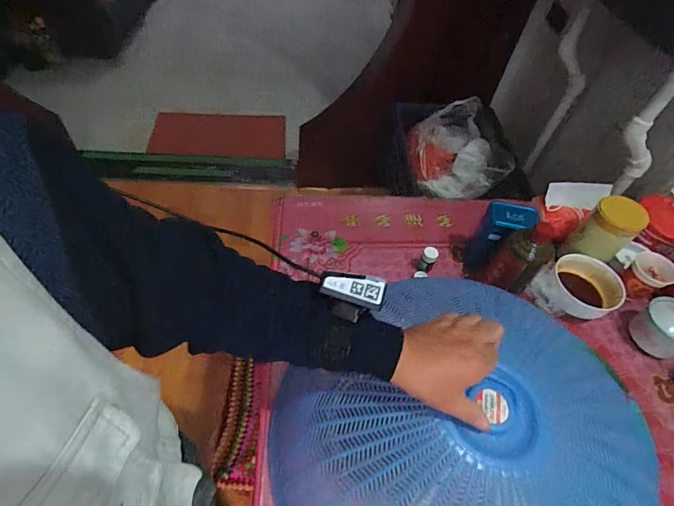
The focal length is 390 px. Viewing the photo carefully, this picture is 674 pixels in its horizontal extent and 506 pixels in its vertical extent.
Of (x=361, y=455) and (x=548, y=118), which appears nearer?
(x=361, y=455)

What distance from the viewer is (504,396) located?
48.4 cm

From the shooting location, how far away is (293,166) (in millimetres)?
2207

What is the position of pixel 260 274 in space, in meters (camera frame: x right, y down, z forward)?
(-0.086, 0.023, 0.424)

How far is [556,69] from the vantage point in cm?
119.3

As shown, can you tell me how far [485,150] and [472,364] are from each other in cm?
105.1

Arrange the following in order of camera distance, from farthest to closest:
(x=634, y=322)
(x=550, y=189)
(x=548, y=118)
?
(x=548, y=118), (x=550, y=189), (x=634, y=322)

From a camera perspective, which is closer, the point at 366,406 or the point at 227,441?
the point at 366,406

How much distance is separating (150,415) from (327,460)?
0.262 meters

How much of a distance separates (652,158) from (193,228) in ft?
3.405

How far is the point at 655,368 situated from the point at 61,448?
90.3cm

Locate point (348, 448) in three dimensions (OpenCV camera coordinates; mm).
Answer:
(12, 227, 455)

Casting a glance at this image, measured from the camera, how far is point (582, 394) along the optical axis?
1.693ft

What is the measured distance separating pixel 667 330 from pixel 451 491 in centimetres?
54.8

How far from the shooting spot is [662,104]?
0.804 meters

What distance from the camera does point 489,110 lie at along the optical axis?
135.5 centimetres

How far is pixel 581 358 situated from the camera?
0.557 m

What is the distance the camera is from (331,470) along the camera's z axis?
45.7 cm

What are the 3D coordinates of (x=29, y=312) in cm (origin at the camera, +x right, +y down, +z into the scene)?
(-14.6, 2.8, 17.6)

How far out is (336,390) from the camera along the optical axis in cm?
49.8

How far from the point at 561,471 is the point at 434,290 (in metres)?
0.270

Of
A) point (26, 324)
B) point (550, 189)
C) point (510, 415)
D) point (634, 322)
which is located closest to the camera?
point (26, 324)
